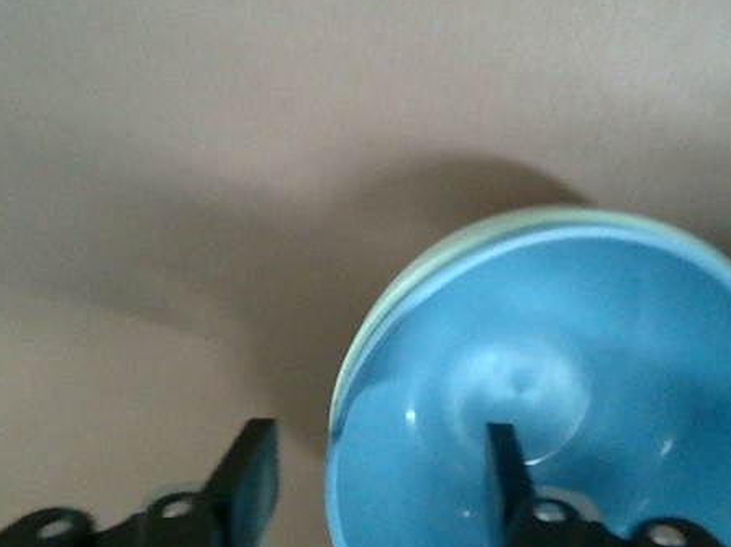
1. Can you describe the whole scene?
A glossy blue bowl sits inside a pale green one at the lower right, partly cut off by the frame. Two black gripper fingers reach in from the bottom, one of them in front of the blue bowl. The rest is a plain beige surface with soft shadows spreading to the left of the bowls.
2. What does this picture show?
A blue bowl nested in a pale green one on a plain beige surface, with a black gripper's fingers at the bottom edge.
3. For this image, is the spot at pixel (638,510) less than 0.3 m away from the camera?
Yes.
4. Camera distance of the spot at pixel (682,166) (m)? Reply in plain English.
The distance from the camera to the spot at pixel (682,166) is 0.205 m.
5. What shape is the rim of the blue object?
It is round.
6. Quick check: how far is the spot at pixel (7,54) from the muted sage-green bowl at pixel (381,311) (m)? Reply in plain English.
Straight-line distance, the spot at pixel (7,54) to the muted sage-green bowl at pixel (381,311): 0.141 m.
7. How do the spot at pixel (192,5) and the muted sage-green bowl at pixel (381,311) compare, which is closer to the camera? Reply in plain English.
Of the spot at pixel (192,5) and the muted sage-green bowl at pixel (381,311), the shallower in depth is the muted sage-green bowl at pixel (381,311).
